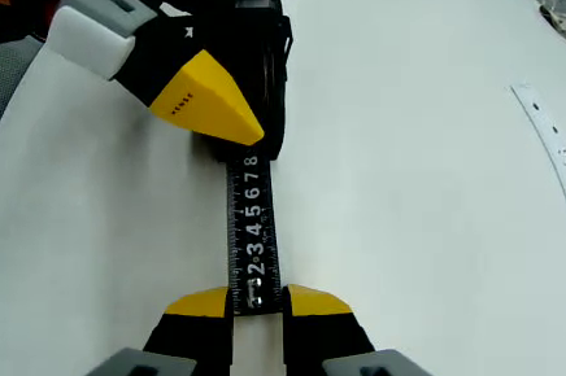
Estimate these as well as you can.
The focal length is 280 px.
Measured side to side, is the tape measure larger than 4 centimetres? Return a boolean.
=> False
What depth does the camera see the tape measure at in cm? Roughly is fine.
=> 13 centimetres
